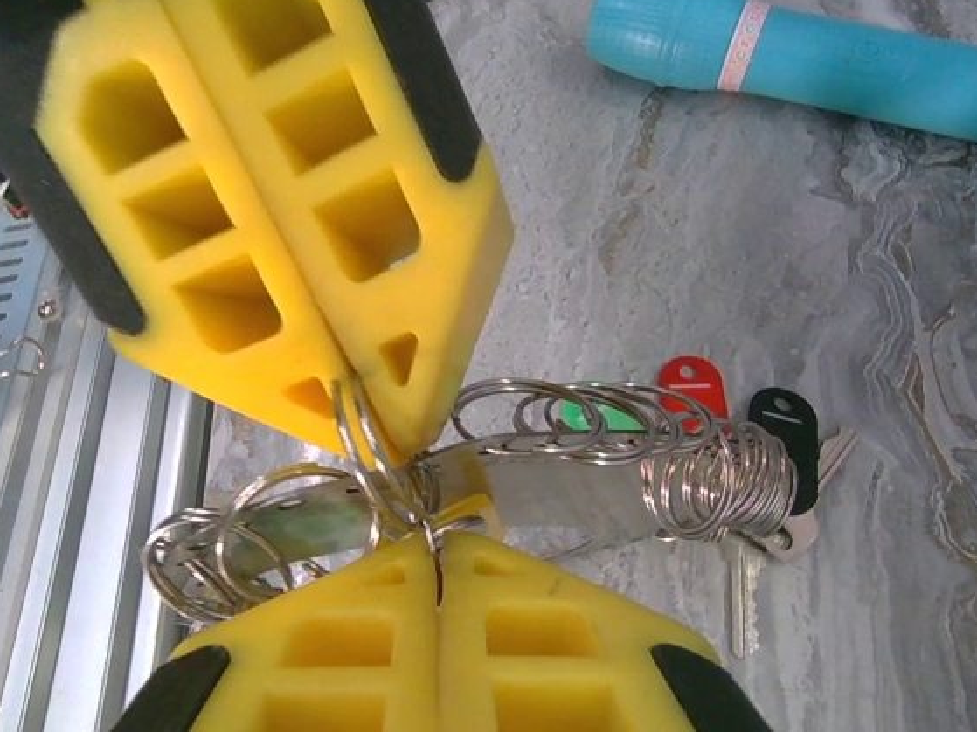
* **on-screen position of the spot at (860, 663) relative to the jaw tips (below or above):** Below.
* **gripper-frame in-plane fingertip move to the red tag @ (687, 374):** Right by 9.1 cm and down by 5.2 cm.
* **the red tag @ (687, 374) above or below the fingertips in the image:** Above.
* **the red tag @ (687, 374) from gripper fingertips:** 17.7 cm.
